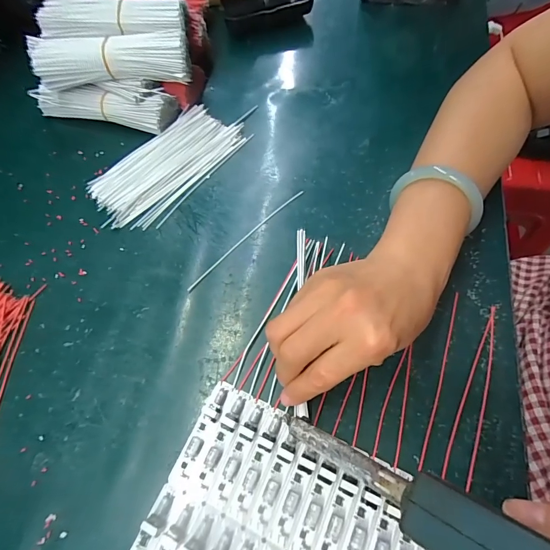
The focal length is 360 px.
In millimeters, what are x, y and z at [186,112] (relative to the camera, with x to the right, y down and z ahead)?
(-97, -178, 388)

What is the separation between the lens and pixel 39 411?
10.58 inches

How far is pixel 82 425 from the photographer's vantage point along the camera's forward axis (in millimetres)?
264

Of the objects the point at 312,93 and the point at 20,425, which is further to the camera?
the point at 312,93

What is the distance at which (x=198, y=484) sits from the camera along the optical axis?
0.24m

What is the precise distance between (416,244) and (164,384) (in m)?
0.21

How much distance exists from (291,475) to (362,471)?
7.7cm

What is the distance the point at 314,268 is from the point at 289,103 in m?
0.20

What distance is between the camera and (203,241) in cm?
32.6

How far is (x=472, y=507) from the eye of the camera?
140 mm

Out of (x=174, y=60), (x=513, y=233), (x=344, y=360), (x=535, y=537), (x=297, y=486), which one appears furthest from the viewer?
(x=513, y=233)

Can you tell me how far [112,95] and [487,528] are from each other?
44.7 centimetres

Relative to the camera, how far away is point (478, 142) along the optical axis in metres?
0.29

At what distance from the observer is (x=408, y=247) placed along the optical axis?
0.25 m

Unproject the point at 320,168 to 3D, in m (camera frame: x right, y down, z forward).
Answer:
(0.045, -0.106, 0.354)

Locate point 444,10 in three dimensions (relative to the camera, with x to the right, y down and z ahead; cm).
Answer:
(21.5, -33.4, 44.9)

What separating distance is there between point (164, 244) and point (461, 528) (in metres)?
0.29

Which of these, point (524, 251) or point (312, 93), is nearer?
point (312, 93)

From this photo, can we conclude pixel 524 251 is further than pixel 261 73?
Yes

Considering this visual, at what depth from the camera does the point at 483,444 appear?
0.24m

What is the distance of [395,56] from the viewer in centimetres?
50.3

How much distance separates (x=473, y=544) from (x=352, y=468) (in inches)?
2.46

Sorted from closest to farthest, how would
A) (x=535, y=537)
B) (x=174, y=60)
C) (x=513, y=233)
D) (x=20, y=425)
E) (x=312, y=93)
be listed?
1. (x=535, y=537)
2. (x=20, y=425)
3. (x=174, y=60)
4. (x=312, y=93)
5. (x=513, y=233)
